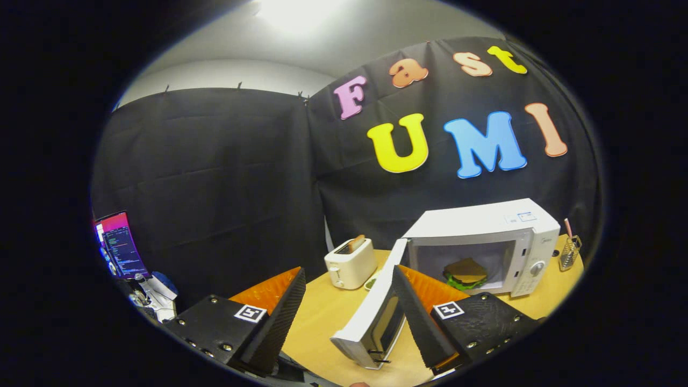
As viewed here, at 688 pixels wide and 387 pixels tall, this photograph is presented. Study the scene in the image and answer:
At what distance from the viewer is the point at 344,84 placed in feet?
2.96

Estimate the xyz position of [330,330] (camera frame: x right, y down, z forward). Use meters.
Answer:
(-0.051, 0.418, 0.360)

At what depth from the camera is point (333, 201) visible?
3.550 ft

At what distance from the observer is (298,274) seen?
5.08 inches

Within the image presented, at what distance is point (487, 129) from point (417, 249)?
25.90 inches

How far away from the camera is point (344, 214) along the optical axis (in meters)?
1.04

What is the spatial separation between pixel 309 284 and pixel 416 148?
84.7cm

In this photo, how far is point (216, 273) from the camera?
599 mm

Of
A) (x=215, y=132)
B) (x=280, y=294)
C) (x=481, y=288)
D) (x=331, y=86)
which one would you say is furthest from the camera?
(x=331, y=86)

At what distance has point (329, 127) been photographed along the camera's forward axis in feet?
3.32

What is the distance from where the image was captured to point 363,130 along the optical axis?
0.89m

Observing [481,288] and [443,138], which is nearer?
[481,288]

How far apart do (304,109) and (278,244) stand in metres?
1.02

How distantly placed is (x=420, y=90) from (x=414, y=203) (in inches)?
26.15

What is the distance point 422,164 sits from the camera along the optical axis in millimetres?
748

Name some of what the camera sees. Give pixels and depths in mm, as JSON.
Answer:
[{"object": "sandwich", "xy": [465, 272], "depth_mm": 358}, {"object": "white microwave", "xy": [484, 237], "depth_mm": 294}]

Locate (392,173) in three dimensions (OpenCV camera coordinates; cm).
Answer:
(21.2, -15.3, 84.3)

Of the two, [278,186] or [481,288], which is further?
[278,186]
